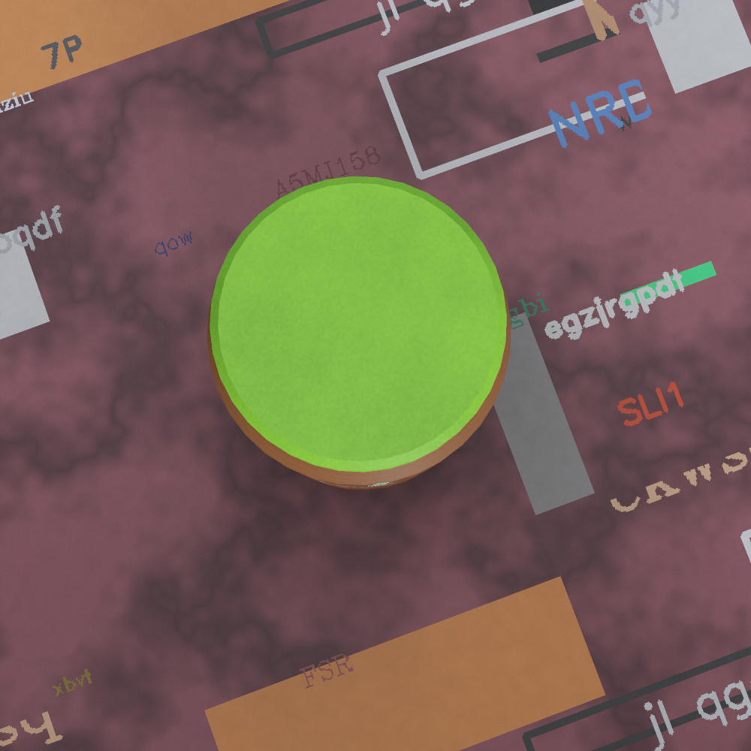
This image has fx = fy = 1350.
Need depth of the jar near <358, 332> from the camera. [inches] Just the number.
=> 11.5
Depth order question: does the point at <702, 373> come after the point at <230, 286> going away from the camera? Return a boolean.
=> True
Find the distance between the point at <370, 746> and the camera. [inches] Just the number.
=> 16.3
Does the point at <325, 508> or the point at <447, 397> sit farther from the camera?
=> point at <325, 508>
Which has the lower depth value, the point at <260, 275> or the point at <112, 598>?
=> point at <260, 275>
Measure the jar near <358, 332> to the point at <230, 286>, straight line. [inches] Just the number.
=> 1.2
